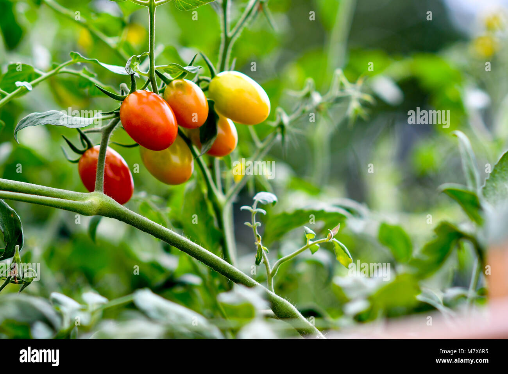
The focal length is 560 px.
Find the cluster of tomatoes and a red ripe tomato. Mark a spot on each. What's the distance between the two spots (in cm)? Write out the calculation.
Cluster of tomatoes: pixel (165, 124), depth ~ 25.4 cm
Red ripe tomato: pixel (149, 120), depth ~ 24.7 cm
Gap in the image plane ~ 0.6 cm
Depth gap = 25.4 - 24.7 = 0.7 cm
Straight-line distance = sqrt(gap in the image plane**2 + depth gap**2) = sqrt(0.6**2 + 0.7**2) = 0.9 cm
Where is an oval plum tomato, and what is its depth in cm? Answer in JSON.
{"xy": [239, 97], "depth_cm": 27.1}
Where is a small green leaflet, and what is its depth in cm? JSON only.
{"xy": [52, 120], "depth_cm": 24.6}
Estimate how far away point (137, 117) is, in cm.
24.7
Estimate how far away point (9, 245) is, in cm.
25.5
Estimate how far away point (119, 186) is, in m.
0.28
